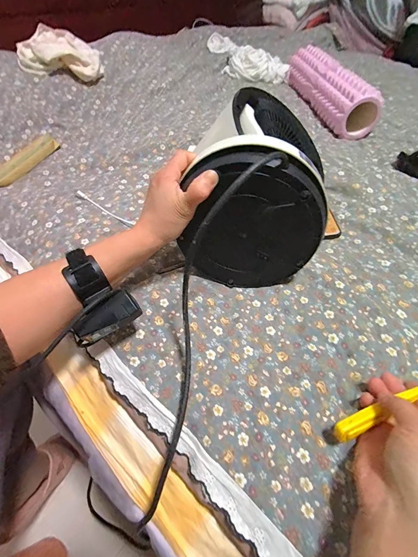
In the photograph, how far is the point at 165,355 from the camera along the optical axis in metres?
0.341

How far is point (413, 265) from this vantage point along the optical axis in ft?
1.401

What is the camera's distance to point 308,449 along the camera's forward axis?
0.273m

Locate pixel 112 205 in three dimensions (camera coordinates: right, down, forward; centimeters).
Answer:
(-17.2, -13.0, 49.8)

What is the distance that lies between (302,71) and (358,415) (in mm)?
1064

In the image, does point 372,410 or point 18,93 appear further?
point 18,93

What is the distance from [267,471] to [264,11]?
2248 mm

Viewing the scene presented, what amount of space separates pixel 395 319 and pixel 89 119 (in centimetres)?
82.8

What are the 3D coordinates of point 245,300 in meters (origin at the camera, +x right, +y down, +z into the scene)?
(0.052, 0.031, 0.395)

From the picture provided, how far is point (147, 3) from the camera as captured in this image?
48.75 inches

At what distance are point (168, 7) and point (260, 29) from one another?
0.468 meters

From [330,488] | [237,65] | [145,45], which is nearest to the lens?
[330,488]

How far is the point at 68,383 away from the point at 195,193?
0.309 metres

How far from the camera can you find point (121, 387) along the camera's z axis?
12.98 inches

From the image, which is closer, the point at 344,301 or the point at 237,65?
the point at 344,301

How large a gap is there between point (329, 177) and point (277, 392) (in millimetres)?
478

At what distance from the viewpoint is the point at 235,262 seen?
0.384 m

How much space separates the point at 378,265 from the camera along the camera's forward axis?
0.429 meters

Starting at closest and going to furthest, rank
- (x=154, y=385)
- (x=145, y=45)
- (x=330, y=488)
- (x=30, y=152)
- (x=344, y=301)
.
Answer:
(x=330, y=488) → (x=154, y=385) → (x=344, y=301) → (x=30, y=152) → (x=145, y=45)

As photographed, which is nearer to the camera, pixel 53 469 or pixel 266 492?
pixel 266 492

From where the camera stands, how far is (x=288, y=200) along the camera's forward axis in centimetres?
31.4

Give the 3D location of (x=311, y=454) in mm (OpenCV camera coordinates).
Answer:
(99, 170, 270)

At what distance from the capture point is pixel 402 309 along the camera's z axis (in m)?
0.366
